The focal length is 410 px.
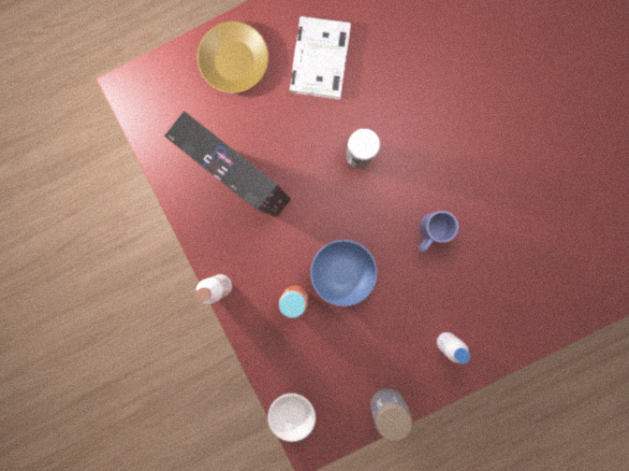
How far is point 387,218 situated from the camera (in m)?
0.99

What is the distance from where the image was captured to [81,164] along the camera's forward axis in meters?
1.65

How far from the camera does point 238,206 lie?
1.00 m

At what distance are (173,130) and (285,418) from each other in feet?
2.30

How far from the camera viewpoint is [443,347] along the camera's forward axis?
0.94 m

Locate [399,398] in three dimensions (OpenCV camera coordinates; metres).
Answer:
(0.192, 0.369, 0.936)

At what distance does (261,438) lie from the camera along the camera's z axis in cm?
162.4

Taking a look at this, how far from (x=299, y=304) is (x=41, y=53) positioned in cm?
155.6

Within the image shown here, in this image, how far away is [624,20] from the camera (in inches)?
38.46

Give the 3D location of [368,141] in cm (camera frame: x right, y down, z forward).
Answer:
(11.4, -19.8, 87.2)

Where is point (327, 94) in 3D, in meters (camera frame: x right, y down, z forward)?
(0.031, -0.332, 0.978)

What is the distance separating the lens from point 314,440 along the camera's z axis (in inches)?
39.22

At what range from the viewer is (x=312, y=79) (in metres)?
0.98

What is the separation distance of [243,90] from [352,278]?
51.5cm

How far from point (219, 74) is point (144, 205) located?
821 millimetres

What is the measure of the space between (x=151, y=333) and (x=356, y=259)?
1039mm

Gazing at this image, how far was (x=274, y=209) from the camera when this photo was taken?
0.88 m

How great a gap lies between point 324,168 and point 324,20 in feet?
1.15
